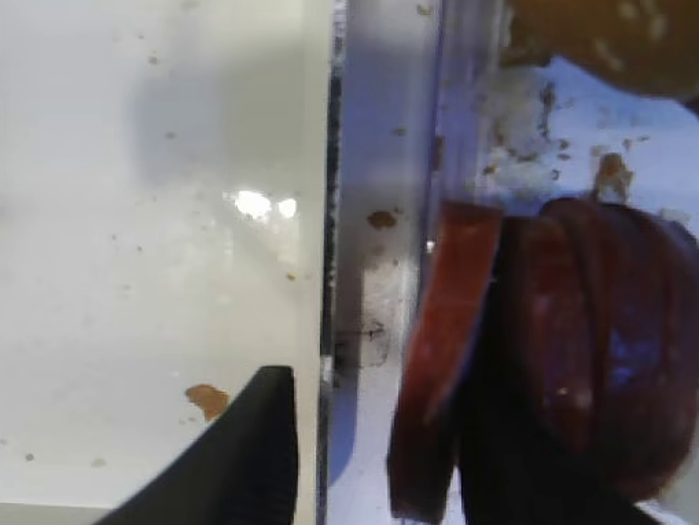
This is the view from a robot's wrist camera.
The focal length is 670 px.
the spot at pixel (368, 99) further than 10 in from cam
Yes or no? no
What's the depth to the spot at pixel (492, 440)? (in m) The spot at pixel (492, 440) sits about 0.095 m away.
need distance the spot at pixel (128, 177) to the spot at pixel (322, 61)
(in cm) Around 5.4 cm.
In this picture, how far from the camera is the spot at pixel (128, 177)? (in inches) The spot at pixel (128, 177) sits about 6.3 in away.
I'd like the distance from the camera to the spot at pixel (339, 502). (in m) 0.102 m.
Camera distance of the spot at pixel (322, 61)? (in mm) It's roughly 148 mm from the lens.
